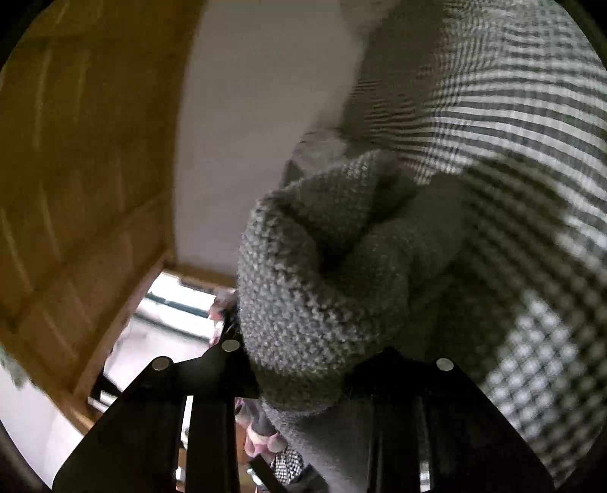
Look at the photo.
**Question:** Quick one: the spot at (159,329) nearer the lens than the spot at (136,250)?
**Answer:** No

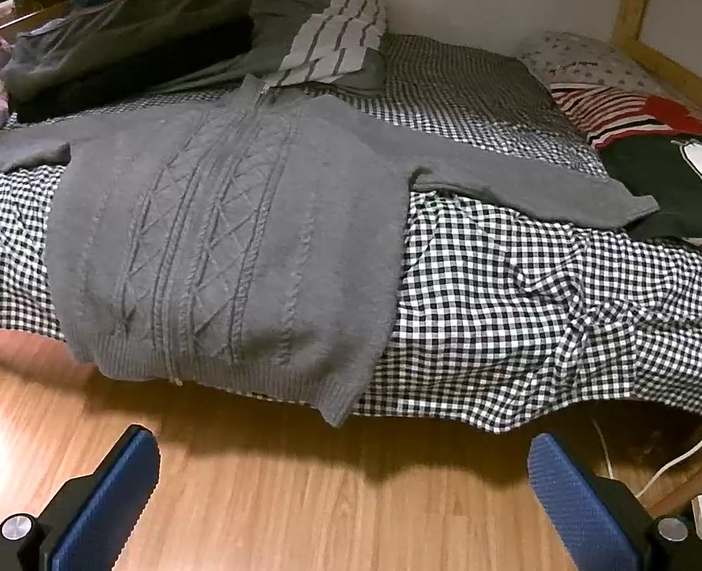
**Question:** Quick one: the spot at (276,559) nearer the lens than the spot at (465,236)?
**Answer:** No

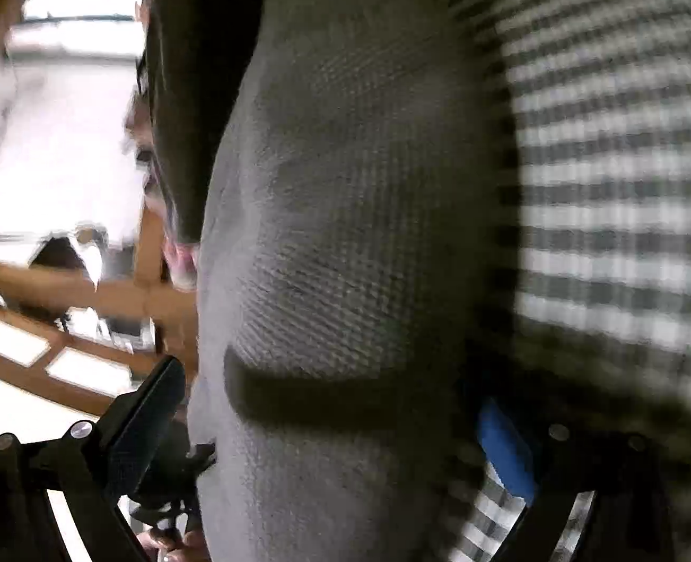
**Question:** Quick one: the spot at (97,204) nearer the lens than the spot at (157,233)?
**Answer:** No

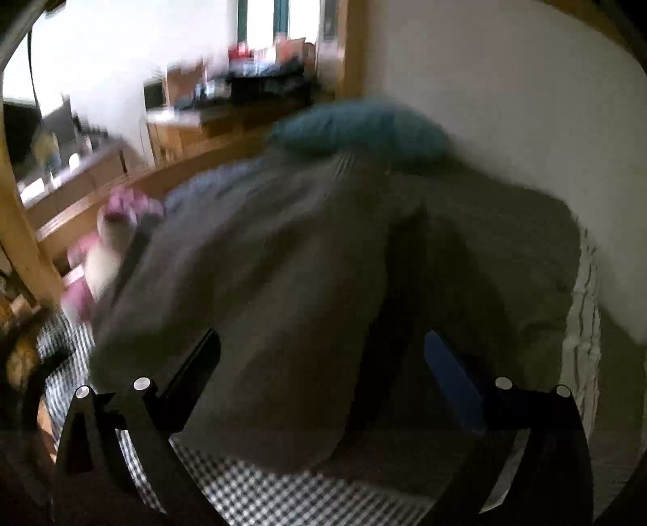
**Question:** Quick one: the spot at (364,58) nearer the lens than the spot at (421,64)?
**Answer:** No

